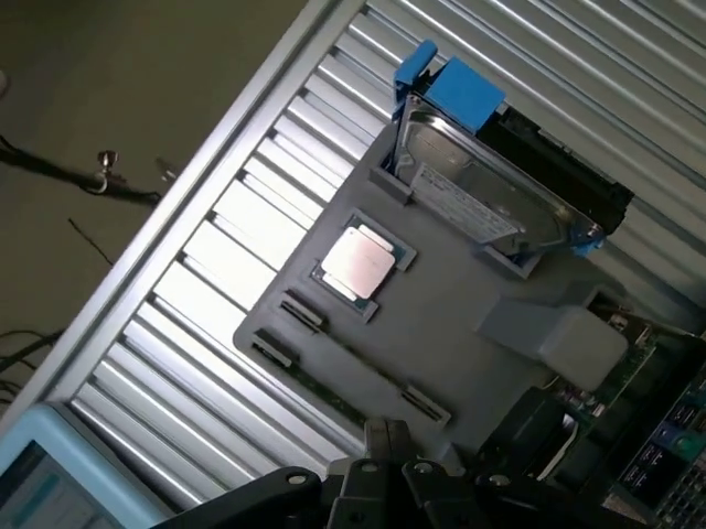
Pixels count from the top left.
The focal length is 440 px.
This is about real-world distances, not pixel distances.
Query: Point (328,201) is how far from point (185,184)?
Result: The vector from point (185,184) to point (328,201) has a length of 11.3 centimetres.
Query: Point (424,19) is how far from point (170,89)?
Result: The vector from point (170,89) to point (424,19) has a length of 115.0 centimetres.
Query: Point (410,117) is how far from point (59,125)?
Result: The vector from point (59,125) to point (410,117) has a length of 148.0 centimetres.
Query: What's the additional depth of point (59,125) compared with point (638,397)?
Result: How much farther point (59,125) is than point (638,397) from the camera: 98.1 centimetres.
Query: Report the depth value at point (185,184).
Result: Looking through the camera, point (185,184) is about 33.8 centimetres away.
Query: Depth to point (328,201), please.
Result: The estimated depth of point (328,201) from the camera is 33.2 centimetres.
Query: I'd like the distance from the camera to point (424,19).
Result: Point (424,19) has a depth from the camera of 33.7 centimetres.
